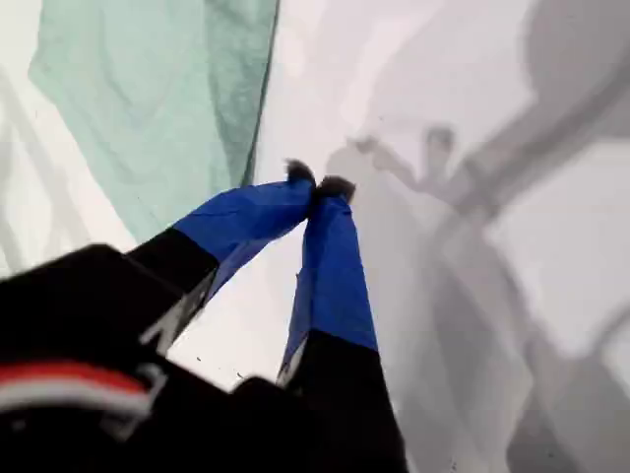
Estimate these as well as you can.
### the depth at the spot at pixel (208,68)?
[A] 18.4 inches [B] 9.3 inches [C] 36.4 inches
B

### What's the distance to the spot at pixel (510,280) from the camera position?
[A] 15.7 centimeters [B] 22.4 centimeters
A

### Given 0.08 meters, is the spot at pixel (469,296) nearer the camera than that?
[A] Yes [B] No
B

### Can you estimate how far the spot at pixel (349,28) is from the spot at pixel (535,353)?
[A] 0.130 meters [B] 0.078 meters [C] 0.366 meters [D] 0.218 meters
A

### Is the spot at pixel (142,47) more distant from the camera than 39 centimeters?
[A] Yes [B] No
B

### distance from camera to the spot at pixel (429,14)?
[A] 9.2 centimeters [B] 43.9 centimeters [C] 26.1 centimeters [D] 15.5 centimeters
D

